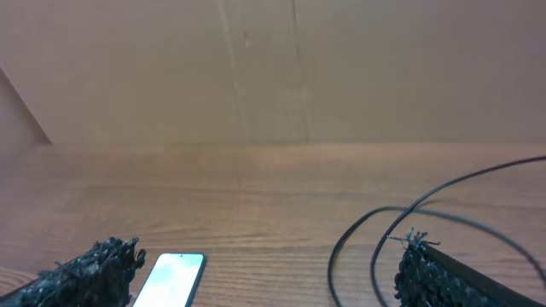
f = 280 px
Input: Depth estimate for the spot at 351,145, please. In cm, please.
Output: roughly 57.0 centimeters
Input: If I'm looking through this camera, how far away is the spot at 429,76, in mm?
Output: roughly 476 millimeters
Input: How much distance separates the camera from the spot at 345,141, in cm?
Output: roughly 58.8 centimeters
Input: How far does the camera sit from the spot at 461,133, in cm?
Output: roughly 51.4 centimeters
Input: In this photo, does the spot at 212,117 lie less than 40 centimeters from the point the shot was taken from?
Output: no
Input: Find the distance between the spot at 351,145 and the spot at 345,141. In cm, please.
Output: roughly 2.1 centimeters
